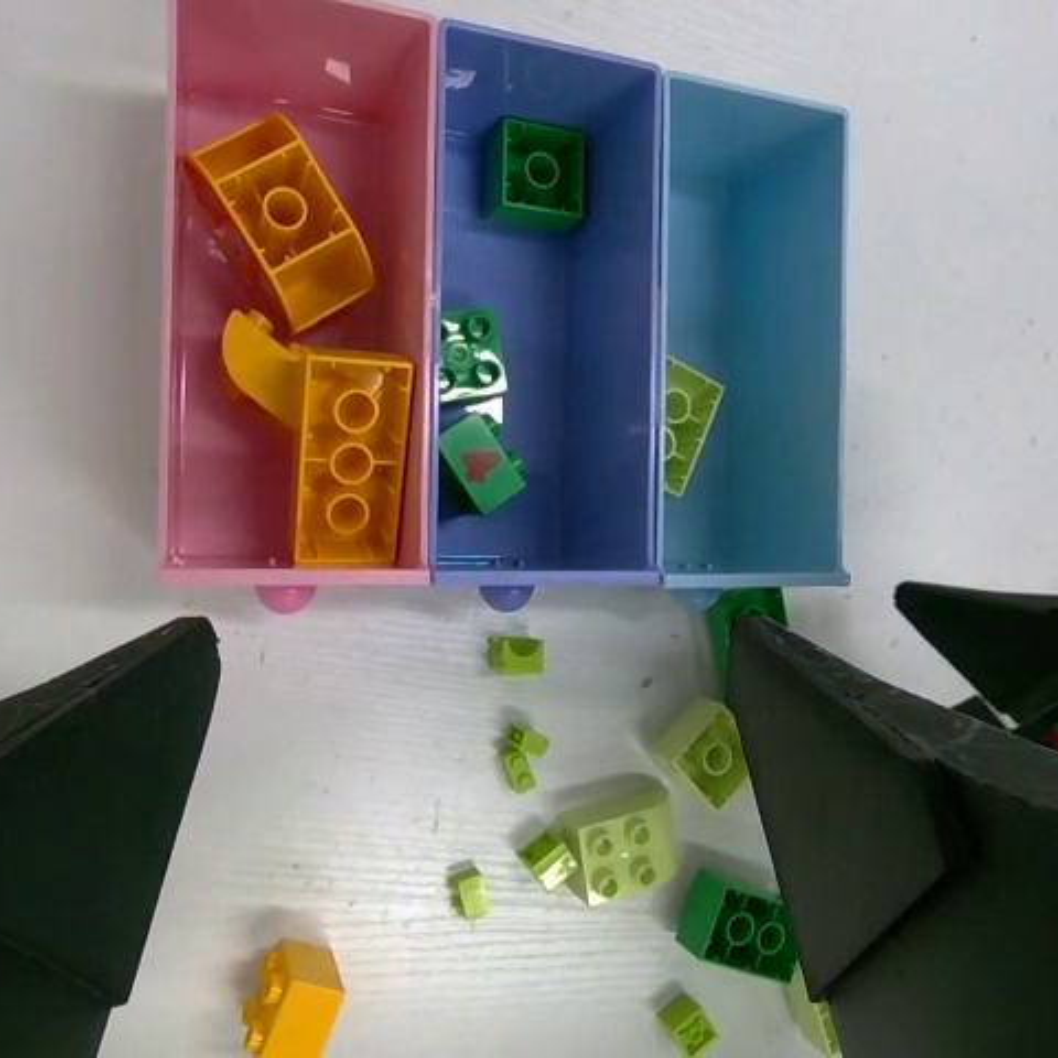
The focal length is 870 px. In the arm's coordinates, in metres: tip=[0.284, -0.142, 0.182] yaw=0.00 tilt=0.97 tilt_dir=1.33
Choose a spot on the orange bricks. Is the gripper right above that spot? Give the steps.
Orange bricks: pixel (283, 212)
Going straight down, the gripper lands at: (323, 605)
Offset right in the picture ≈ -0.020 m
Offset up in the picture ≈ 0.124 m
Picture right, in the arm's axes = (cos(yaw), sin(yaw)) = (cos(0.00), sin(0.00)) = (1.000, 0.000)
Picture up, in the arm's axes = (-sin(yaw), cos(yaw)) = (0.000, 1.000)
Move = offset right × picture right + offset up × picture up = -0.020 × (1.000, 0.000) + 0.124 × (0.000, 1.000) = (-0.020, 0.124) m
New position = tip + move = (0.284, -0.142) + (-0.020, 0.124) = (0.264, -0.018) m
Distance to move = √((-0.020)² + 0.124²) = 0.126 m
Lined up (within 0.02 m)? 0.126 ≥ 0.02, so no
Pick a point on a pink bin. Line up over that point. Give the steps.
Pink bin: pixel (210, 474)
Going straight down, the gripper lands at: (323, 605)
Offset right in the picture ≈ -0.040 m
Offset up in the picture ≈ 0.046 m
Picture right, in the arm's axes = (cos(yaw), sin(yaw)) = (cos(0.00), sin(0.00)) = (1.000, 0.000)
Picture up, in the arm's axes = (-sin(yaw), cos(yaw)) = (0.000, 1.000)
Move = offset right × picture right + offset up × picture up = -0.040 × (1.000, 0.000) + 0.046 × (0.000, 1.000) = (-0.040, 0.046) m
New position = tip + move = (0.284, -0.142) + (-0.040, 0.046) = (0.244, -0.096) m
Distance to move = √((-0.040)² + 0.046²) = 0.061 m
Lined up already (within 0.02 m)? 0.061 ≥ 0.02, so no
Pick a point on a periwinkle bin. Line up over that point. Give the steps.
Periwinkle bin: pixel (585, 375)
Going straight down, the gripper lands at: (323, 605)
Offset right in the picture ≈ 0.092 m
Offset up in the picture ≈ 0.085 m
Picture right, in the arm's axes = (cos(yaw), sin(yaw)) = (cos(0.00), sin(0.00)) = (1.000, 0.000)
Picture up, in the arm's axes = (-sin(yaw), cos(yaw)) = (0.000, 1.000)
Move = offset right × picture right + offset up × picture up = 0.092 × (1.000, 0.000) + 0.085 × (0.000, 1.000) = (0.092, 0.085) m
New position = tip + move = (0.284, -0.142) + (0.092, 0.085) = (0.376, -0.057) m
Distance to move = √(0.092² + 0.085²) = 0.125 m
Lined up already (within 0.02 m)? 0.125 ≥ 0.02, so no
